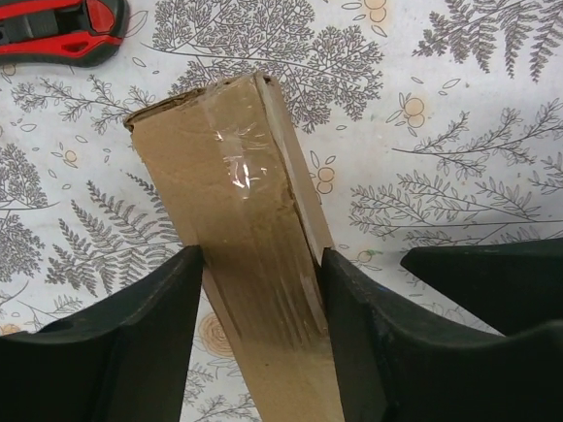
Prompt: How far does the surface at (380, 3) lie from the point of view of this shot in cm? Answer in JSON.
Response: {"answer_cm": 19.9}

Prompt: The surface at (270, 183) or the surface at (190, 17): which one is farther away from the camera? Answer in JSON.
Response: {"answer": "surface at (190, 17)"}

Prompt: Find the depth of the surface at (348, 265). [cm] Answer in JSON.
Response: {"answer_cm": 12.1}

